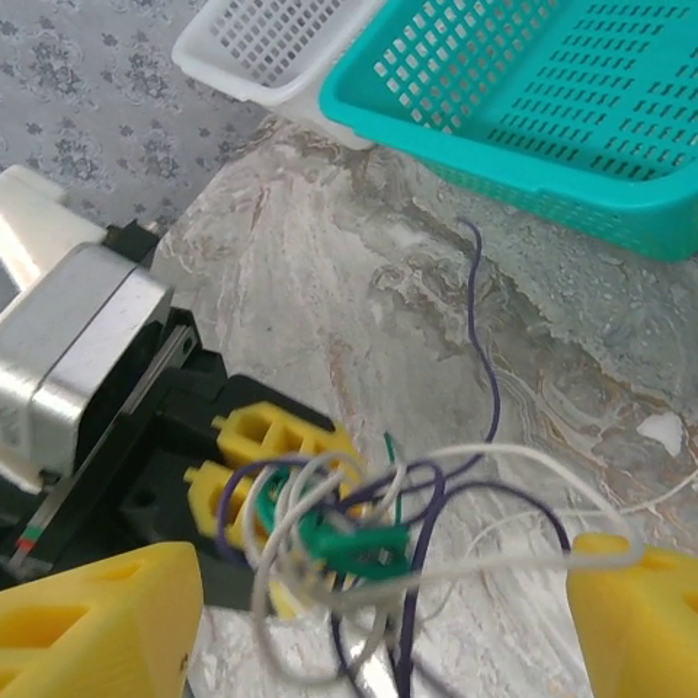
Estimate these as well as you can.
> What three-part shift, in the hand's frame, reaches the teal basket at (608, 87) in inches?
6.1 to the right, then 2.7 up, then 13.5 forward
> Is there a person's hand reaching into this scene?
No, there is no hand in view.
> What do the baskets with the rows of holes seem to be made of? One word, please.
Plastic
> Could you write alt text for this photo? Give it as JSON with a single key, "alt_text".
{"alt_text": "Tangled cords near yellow gripper fingers above a marble-patterned surface, with two baskets at the top and a robotic device at the left."}
